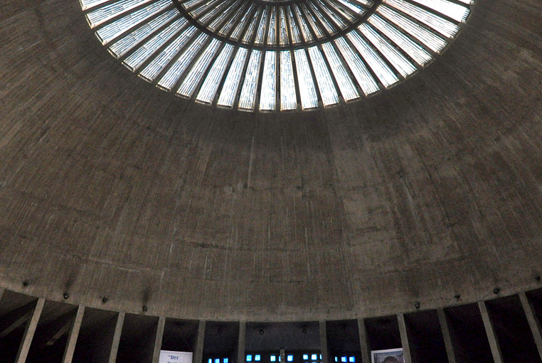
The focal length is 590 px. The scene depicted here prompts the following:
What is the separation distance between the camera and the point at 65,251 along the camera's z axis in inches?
828

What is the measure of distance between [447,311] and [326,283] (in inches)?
181

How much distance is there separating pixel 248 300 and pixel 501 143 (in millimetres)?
11044

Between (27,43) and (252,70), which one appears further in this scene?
(252,70)

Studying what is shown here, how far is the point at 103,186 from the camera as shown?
21055mm

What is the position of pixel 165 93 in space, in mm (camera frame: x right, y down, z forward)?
(-3714, -3093, 20697)

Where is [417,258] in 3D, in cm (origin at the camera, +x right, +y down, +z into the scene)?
(548, 289, 2210)

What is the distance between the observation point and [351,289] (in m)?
22.9

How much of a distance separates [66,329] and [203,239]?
19.9ft

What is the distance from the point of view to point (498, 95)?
62.5 ft

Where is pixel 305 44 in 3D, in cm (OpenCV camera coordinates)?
(122, -483, 2058)

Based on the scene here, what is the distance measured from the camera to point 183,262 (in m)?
22.7

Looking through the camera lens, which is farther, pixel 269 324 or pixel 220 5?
pixel 269 324

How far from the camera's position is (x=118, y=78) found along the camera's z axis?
64.9 ft

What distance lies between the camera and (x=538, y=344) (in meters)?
19.4

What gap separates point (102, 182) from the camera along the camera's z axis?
2099 cm

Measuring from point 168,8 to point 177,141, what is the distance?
4.83 metres

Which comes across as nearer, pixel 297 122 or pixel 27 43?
pixel 27 43

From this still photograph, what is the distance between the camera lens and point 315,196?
22618mm

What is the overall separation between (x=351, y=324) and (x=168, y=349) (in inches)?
307

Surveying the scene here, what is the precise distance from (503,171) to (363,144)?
494 cm
